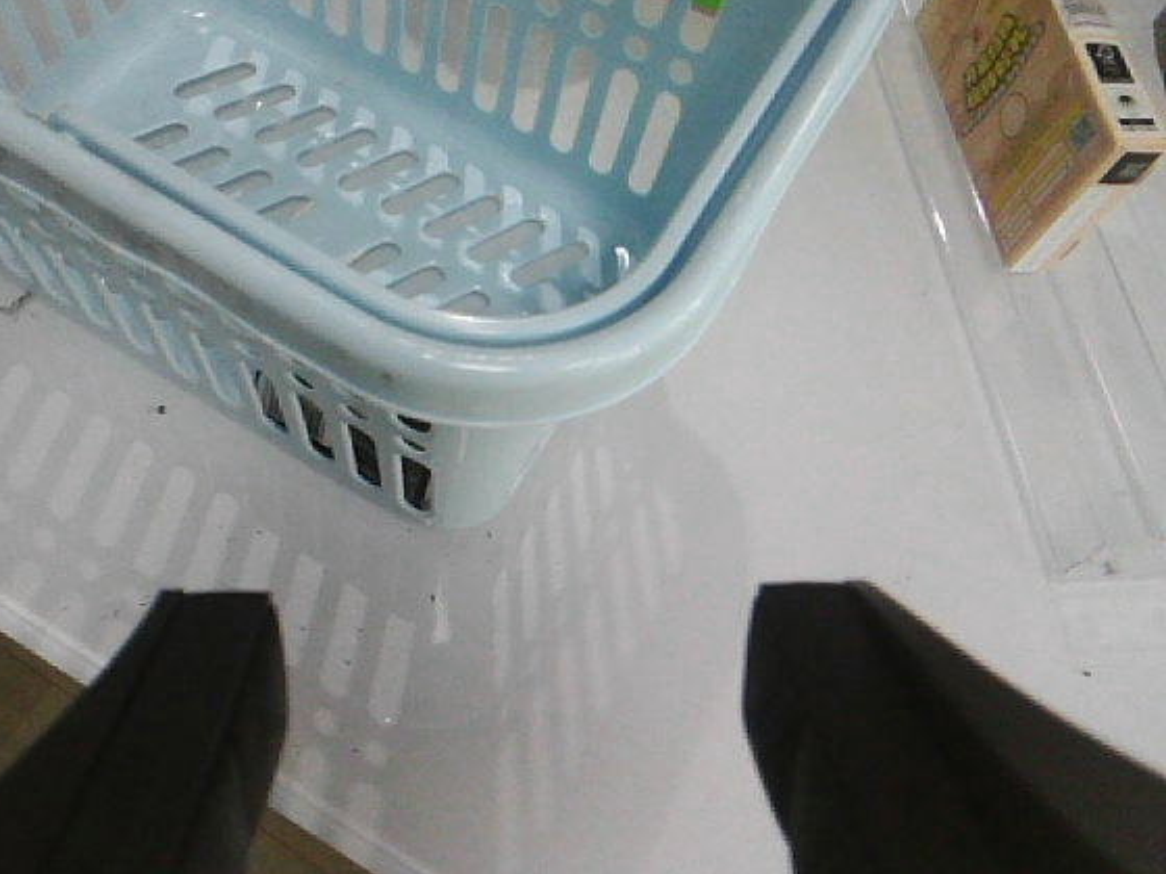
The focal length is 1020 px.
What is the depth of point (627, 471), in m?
0.398
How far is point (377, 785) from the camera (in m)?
0.336
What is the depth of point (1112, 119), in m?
0.391
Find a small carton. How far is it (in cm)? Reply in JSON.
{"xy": [1056, 123], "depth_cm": 41.9}
